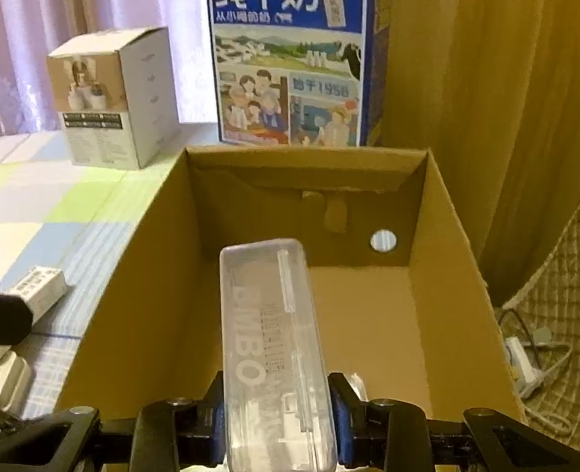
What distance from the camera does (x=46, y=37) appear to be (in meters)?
1.303

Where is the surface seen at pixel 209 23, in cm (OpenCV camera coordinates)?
(-10.6, -28.7, 54.3)

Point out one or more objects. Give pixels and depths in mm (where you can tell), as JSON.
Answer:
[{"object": "open cardboard box", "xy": [127, 293], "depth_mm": 261}, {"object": "counter", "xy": [3, 216], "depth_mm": 526}, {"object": "clear plastic case", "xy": [273, 358]}]

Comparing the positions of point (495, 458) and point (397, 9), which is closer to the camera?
point (495, 458)

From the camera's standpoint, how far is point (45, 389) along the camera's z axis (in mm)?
321

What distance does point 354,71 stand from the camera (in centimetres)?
50.3

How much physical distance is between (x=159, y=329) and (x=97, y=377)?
9.6 centimetres

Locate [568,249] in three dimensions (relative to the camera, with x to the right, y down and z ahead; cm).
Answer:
(51.1, 1.5, 69.9)

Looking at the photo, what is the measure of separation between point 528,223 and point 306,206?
639 mm

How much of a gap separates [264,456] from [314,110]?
0.509 meters

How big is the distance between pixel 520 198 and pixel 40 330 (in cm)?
82.0

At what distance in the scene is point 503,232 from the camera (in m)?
0.833

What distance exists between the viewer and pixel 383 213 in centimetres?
39.0

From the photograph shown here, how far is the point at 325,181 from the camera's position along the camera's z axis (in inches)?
14.68

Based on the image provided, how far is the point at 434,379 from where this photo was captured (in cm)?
31.3

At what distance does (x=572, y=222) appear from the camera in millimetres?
689

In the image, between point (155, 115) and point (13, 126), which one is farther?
point (13, 126)
